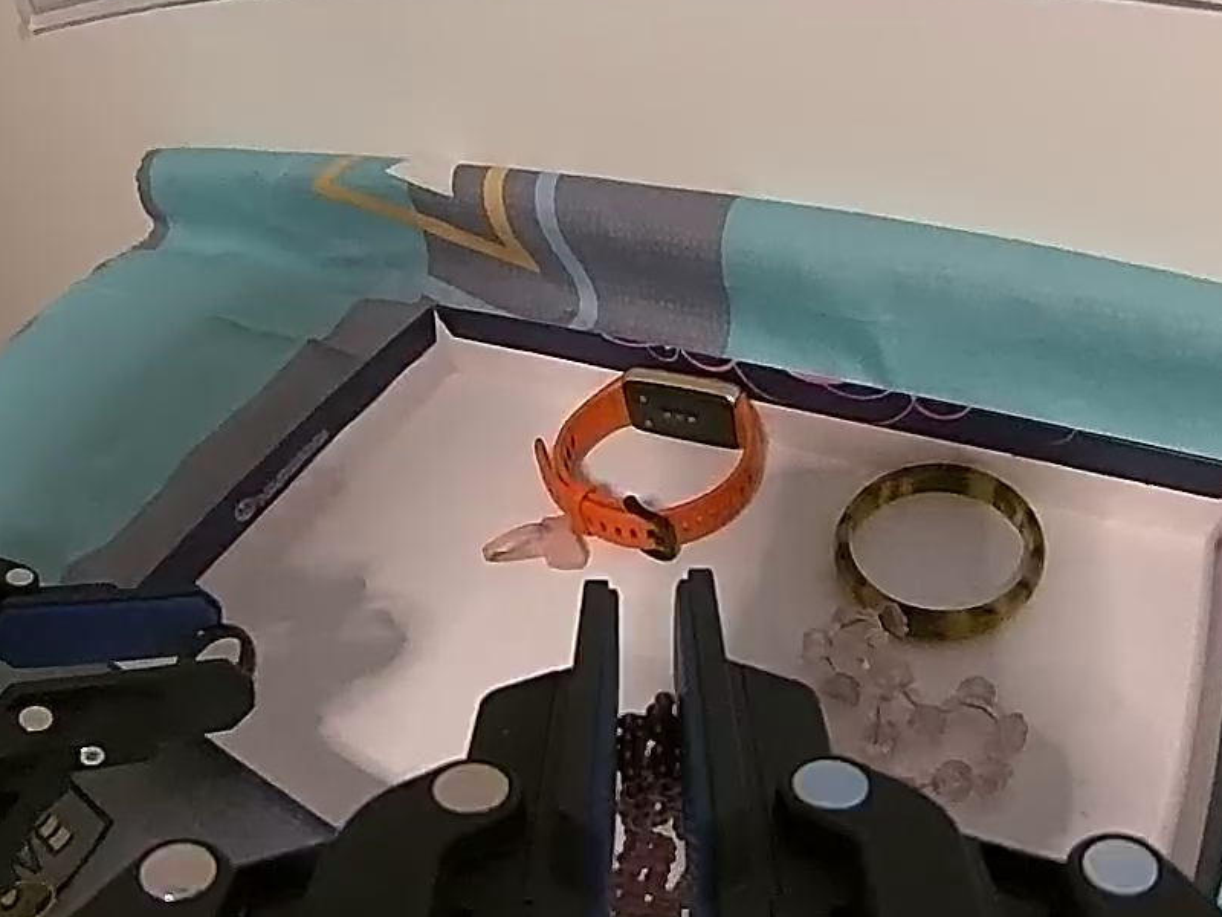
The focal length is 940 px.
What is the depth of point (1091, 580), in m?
0.242
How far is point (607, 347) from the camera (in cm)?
32.5
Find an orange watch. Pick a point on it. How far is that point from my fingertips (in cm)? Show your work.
Where the fingertips would meet: pixel (646, 634), depth ≈ 12.9 cm
Orange watch: pixel (645, 399), depth ≈ 31.3 cm
Ahead = object depth − fingertip depth = 31.3 − 12.9 = 18.4 cm
Right of the fingertips ≈ 0.1 cm
Down from the fingertips ≈ -2.9 cm
Distance = √(ahead² + right² + down²) = √(18.4² + 0.1² + (-2.9)²) = 18.6 cm
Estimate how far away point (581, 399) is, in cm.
33.7
